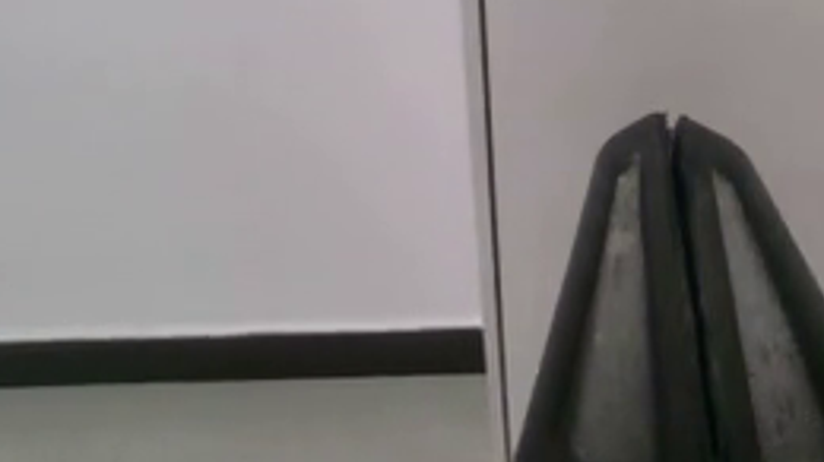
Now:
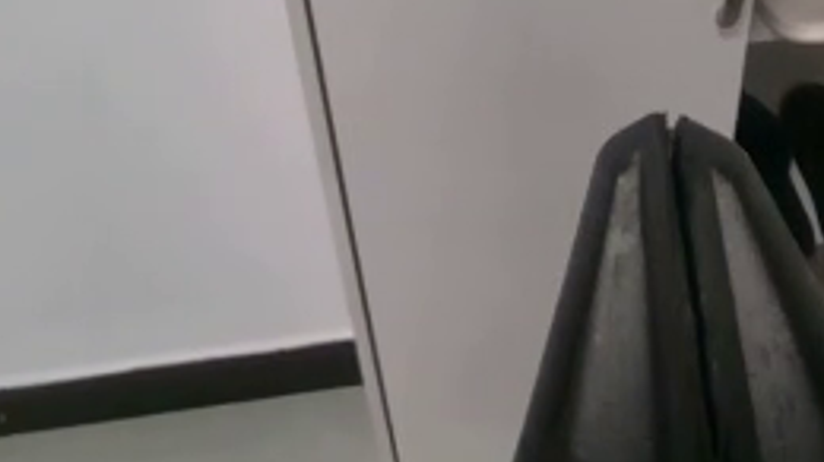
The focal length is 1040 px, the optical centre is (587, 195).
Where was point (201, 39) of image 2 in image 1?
[361, 19]
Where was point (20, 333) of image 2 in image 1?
[160, 286]
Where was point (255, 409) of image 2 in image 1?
[370, 386]
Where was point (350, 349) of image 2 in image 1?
[477, 337]
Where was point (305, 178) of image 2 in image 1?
[445, 165]
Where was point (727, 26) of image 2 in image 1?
out of view
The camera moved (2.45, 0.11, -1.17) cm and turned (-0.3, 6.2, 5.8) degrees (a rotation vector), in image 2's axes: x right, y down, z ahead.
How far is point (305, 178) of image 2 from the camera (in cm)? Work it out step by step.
Same point in image 1: (445, 165)
Lens distortion: small
Without the rotation = (445, 165) rotated by (0.3, -6.2, -5.8) degrees = (326, 179)
Parallax in x = 326 − 305 = 21 px
Pixels from centre = 326 − 587 = -261 px
Depth = (focal length × move right − pixels from centre × move ahead) ÷ parallax = (1040 × 2.45 − (-261) × (-1.17)) ÷ 21 = (2548 − 305.37) ÷ 21 = 2242.63 ÷ 21 = 106.8 cm
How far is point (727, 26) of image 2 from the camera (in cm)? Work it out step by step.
Same point in image 1: out of view, so can't triangulate
Depth by eye ≈ 67.0 cm
